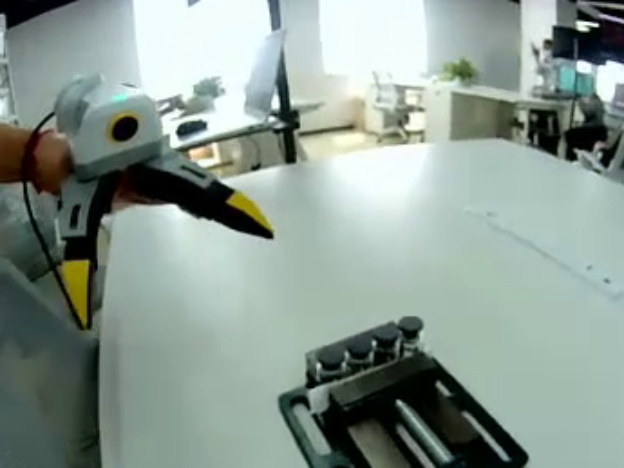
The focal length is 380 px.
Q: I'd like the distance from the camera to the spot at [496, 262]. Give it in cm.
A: The depth is 46.5 cm.
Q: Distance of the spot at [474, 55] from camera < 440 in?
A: yes
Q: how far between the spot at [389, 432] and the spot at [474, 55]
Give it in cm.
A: roughly 622.8 cm
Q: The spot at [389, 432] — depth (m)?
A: Roughly 0.230 m.
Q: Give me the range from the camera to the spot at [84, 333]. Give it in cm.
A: 37.9 cm.
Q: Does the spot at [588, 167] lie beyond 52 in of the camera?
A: yes
